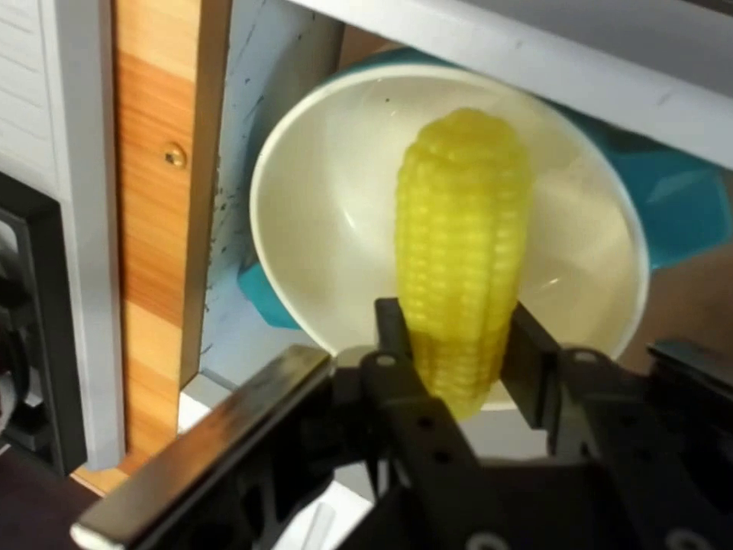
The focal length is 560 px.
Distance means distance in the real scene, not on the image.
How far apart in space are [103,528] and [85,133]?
0.11 metres

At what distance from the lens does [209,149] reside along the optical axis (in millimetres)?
163

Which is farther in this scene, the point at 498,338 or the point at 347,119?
the point at 347,119

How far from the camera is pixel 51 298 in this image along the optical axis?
181 millimetres

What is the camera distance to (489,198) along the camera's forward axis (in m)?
0.13

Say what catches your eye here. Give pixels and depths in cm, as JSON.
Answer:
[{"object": "yellow corn cob", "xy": [465, 230], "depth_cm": 13.4}]

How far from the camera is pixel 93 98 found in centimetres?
14.8

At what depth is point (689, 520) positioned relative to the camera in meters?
0.07

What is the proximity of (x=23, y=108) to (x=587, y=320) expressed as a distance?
174 mm

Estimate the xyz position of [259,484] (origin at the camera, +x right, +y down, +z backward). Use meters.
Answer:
(-0.020, 0.039, -0.103)

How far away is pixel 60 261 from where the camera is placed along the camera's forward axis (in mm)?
176

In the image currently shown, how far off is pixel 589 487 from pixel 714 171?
8.1 centimetres

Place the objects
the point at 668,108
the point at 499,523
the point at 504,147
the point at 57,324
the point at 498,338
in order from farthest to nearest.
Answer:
the point at 57,324, the point at 498,338, the point at 504,147, the point at 668,108, the point at 499,523

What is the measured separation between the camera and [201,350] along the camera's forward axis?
0.718 feet

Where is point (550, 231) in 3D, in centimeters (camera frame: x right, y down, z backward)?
(6.0, -1.4, -18.2)

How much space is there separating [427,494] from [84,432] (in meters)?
0.20

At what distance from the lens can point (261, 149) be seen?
0.623ft

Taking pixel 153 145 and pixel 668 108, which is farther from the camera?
pixel 153 145
